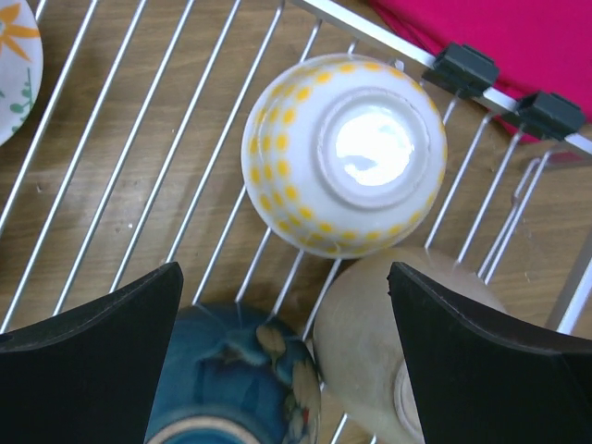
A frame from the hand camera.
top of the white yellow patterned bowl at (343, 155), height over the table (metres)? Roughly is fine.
0.10 metres.

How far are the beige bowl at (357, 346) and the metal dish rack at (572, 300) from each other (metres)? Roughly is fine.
0.11 metres.

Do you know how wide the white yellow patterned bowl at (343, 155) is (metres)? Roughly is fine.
0.11 metres.

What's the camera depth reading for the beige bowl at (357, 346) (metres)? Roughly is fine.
0.18 metres.

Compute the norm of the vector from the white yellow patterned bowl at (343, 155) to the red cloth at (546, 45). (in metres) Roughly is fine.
0.20 metres.

